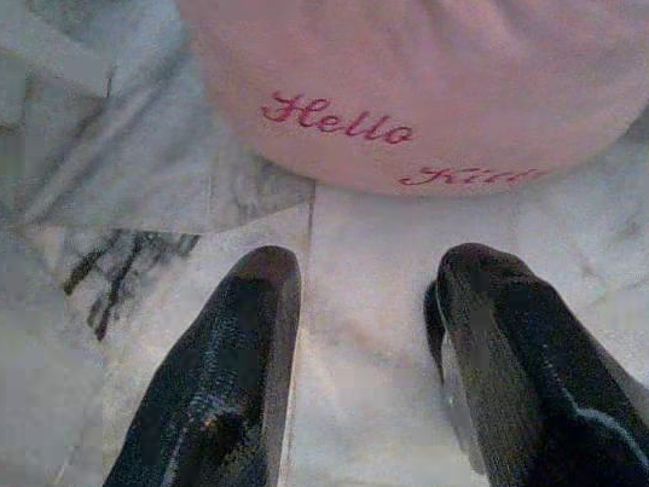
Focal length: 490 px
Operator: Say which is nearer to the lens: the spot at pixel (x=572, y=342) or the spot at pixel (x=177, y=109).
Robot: the spot at pixel (x=572, y=342)
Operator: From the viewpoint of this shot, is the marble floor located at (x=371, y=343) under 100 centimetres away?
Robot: yes
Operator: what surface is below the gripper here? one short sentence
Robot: It's a pale, marble-look tiled floor with grey veining.
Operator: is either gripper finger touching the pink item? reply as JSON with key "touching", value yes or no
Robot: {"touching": "no"}
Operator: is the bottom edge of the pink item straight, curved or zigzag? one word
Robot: Curved
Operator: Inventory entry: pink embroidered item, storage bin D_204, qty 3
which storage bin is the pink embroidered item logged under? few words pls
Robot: Bin D_204
